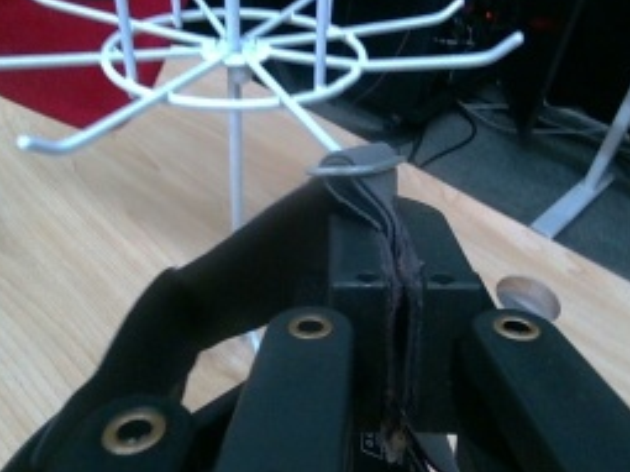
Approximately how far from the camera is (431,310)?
0.261 ft

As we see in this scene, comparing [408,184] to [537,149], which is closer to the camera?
[408,184]

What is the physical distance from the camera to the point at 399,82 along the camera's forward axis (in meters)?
1.67

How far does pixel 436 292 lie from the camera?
7.9 centimetres

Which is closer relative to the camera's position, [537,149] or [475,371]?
[475,371]

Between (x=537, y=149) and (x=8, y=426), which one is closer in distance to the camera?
(x=8, y=426)

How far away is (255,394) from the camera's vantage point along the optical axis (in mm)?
61

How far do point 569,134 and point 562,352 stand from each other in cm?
206.8

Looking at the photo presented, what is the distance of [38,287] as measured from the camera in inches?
14.61

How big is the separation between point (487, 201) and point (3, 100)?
1.28 m

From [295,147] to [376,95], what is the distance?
50.42 inches

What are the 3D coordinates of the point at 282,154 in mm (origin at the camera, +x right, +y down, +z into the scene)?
(-31, -81, 530)

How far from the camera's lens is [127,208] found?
44.4 centimetres

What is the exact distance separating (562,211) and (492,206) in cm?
18.9

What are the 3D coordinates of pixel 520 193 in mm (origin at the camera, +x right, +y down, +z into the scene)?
(612, -126, 1582)

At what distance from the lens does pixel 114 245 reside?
1.341ft

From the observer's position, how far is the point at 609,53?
1818 millimetres

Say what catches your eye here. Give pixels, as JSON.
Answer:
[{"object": "strap", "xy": [361, 164]}]
